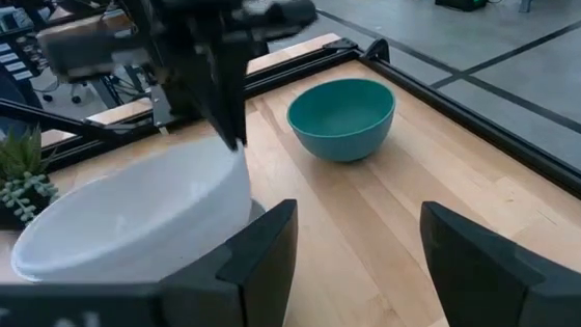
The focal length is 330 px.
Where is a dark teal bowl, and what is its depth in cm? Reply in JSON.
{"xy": [340, 118], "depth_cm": 53.4}
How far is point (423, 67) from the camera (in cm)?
262.8
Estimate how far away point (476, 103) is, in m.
2.156
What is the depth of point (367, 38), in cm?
325.5
